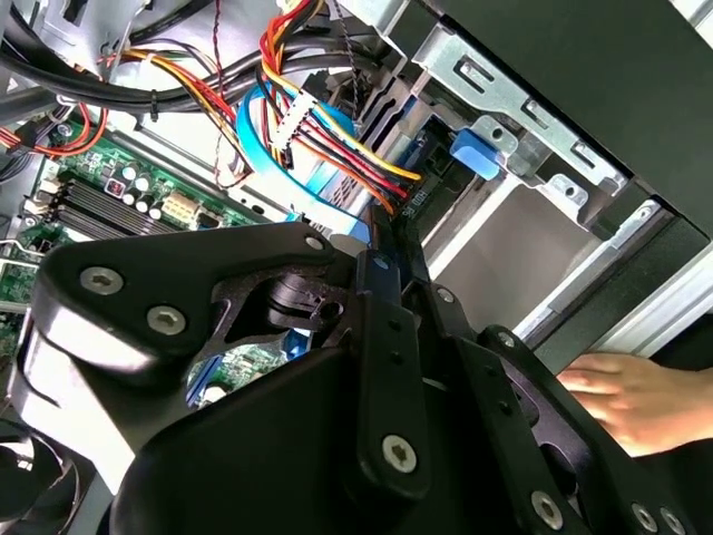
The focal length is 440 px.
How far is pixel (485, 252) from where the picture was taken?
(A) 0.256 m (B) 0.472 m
A
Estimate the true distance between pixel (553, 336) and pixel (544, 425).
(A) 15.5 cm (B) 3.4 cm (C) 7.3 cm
C
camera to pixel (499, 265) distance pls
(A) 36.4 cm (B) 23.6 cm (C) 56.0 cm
B
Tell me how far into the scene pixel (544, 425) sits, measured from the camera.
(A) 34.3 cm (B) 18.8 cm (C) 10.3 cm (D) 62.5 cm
C
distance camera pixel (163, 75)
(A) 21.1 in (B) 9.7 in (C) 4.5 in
B
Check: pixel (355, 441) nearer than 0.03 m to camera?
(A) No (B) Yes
A
